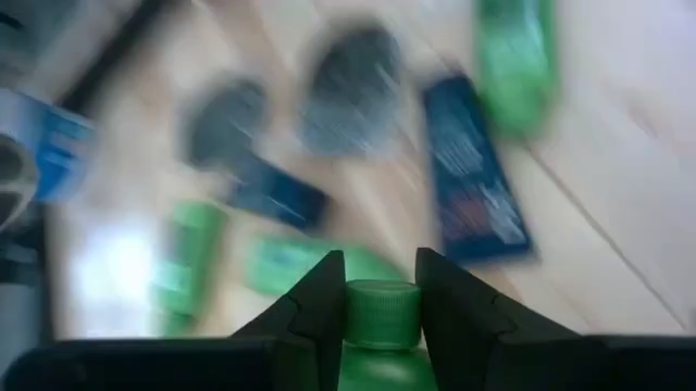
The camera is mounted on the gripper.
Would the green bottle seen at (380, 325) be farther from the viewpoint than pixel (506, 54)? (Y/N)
N

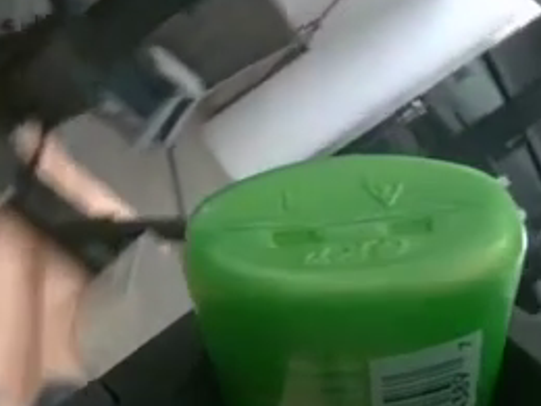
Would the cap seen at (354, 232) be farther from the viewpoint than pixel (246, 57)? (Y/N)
N

